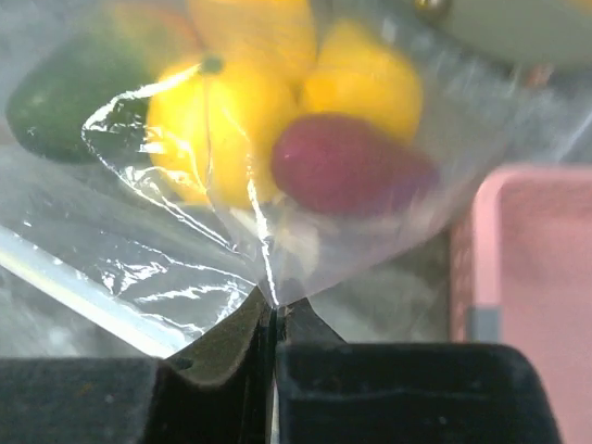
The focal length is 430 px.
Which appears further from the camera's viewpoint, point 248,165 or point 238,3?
point 238,3

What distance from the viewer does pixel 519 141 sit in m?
0.292

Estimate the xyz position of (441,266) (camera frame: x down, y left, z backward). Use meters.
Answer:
(0.029, -0.095, -0.278)

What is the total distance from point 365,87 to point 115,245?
0.185 meters

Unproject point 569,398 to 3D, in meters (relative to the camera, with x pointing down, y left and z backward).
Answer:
(0.110, -0.170, -0.260)

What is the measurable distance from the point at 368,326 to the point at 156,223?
0.497 feet

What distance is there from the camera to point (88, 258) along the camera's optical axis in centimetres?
27.7

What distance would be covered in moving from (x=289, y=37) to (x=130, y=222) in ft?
0.505

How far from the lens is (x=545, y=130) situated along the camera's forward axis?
0.293m

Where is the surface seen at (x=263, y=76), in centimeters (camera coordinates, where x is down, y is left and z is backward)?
(-7.8, 1.7, -23.1)

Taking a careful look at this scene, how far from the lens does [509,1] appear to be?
23.0cm

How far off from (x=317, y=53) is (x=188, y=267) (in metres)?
0.154

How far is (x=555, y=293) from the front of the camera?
27.2cm

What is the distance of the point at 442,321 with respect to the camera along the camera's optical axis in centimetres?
27.1

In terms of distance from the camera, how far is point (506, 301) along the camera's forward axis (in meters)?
0.272

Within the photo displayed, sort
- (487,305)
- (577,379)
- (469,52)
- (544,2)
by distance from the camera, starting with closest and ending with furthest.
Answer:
(487,305) < (544,2) < (577,379) < (469,52)

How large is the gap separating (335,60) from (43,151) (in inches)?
8.11

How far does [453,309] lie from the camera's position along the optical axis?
26.6cm

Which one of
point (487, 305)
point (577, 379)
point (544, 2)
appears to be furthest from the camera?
point (577, 379)

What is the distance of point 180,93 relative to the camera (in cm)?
23.0

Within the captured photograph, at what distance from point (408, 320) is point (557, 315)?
95 mm

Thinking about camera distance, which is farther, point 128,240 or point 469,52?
point 469,52
